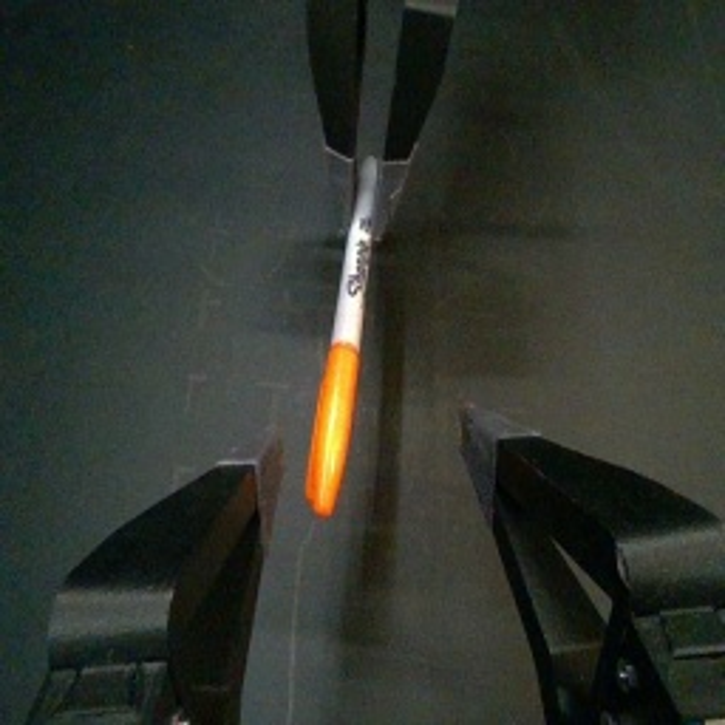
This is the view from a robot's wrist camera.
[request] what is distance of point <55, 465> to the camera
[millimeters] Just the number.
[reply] 211
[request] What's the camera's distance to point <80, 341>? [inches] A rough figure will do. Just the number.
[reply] 9
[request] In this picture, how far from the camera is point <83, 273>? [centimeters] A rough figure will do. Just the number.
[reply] 24
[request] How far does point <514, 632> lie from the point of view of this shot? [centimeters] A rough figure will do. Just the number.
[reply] 19
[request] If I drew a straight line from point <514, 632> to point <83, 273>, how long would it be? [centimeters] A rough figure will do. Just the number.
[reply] 25
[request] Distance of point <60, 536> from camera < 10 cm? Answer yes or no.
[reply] no
